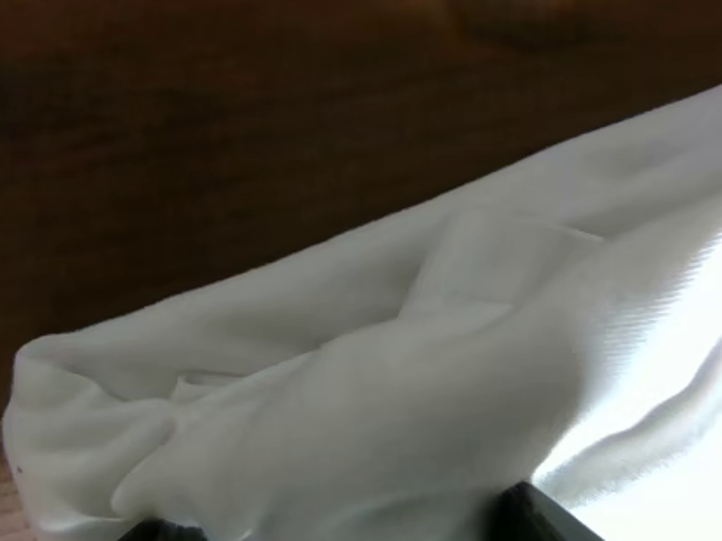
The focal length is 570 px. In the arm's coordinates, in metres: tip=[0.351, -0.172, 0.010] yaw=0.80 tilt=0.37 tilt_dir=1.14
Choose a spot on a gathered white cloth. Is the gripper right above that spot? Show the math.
Gathered white cloth: at (609, 331)
Going straight down, the gripper lands at: (351, 514)
Offset right in the image: about 0.039 m
Offset up in the image: about 0.032 m
Image right, in the arm's axes = (cos(yaw), sin(yaw)) = (cos(0.80), sin(0.80)) = (0.697, 0.717)
Image up, in the arm's axes = (-sin(yaw), cos(yaw)) = (-0.717, 0.697)
Move = offset right * image right + offset up * image up = 0.039 * (0.697, 0.717) + 0.032 * (-0.717, 0.697) = (0.004, 0.050) m
New position = tip + move = (0.351, -0.172) + (0.004, 0.050) = (0.355, -0.122) m
Length of the move = sqrt(0.004^2 + 0.050^2) = 0.050 m
Lined up (within 0.02 m)? 0.050 >= 0.02, so no
